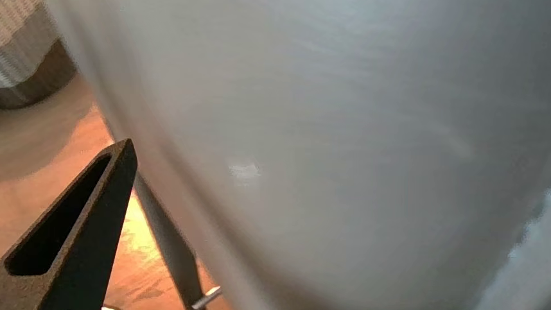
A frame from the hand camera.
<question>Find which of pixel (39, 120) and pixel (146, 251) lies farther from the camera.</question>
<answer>Between pixel (39, 120) and pixel (146, 251), the object deeper in the scene is pixel (39, 120).</answer>
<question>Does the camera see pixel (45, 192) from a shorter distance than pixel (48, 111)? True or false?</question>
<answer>True.</answer>
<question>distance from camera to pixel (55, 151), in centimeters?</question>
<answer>The estimated depth of pixel (55, 151) from the camera is 114.3 centimetres.</answer>
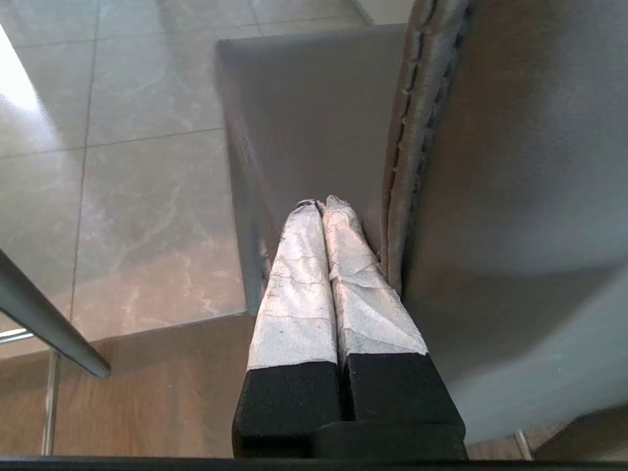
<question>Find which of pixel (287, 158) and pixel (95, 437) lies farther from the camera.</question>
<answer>Between pixel (287, 158) and pixel (95, 437), the object deeper in the scene is pixel (95, 437).</answer>
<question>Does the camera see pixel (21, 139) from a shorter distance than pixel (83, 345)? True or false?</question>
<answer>False.</answer>
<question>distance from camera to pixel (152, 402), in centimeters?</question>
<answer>The estimated depth of pixel (152, 402) from the camera is 69.0 centimetres.</answer>
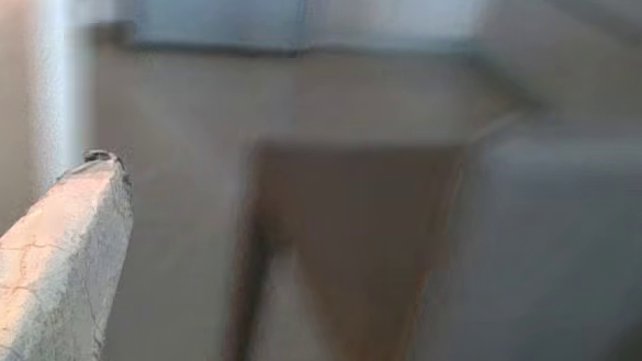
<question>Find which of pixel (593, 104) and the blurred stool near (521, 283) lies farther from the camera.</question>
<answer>Between pixel (593, 104) and the blurred stool near (521, 283), the object deeper in the scene is pixel (593, 104).</answer>
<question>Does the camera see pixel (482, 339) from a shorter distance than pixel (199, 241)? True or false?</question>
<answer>True.</answer>
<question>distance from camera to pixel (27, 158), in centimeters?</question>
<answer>The estimated depth of pixel (27, 158) from the camera is 172.6 centimetres.</answer>
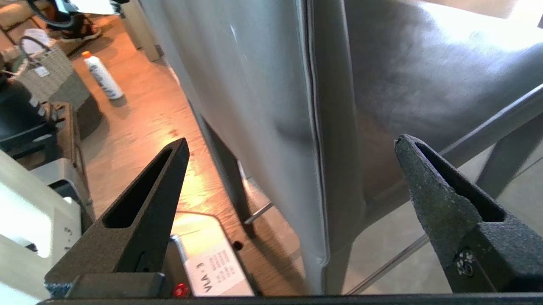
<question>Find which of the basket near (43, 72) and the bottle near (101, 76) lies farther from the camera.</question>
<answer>Between the basket near (43, 72) and the bottle near (101, 76), the object deeper in the scene is the bottle.</answer>
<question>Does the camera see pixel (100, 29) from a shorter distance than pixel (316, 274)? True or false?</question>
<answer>False.</answer>
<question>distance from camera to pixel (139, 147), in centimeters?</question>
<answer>The estimated depth of pixel (139, 147) from the camera is 117.9 centimetres.</answer>
